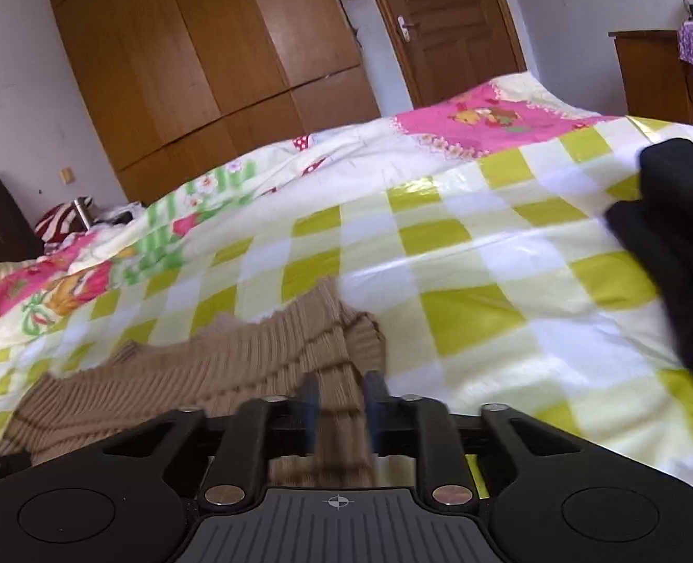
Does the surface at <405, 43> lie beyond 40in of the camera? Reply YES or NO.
YES
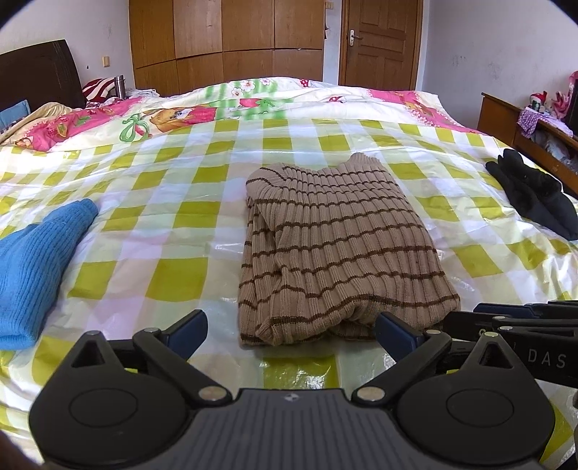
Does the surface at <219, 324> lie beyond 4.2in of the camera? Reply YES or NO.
YES
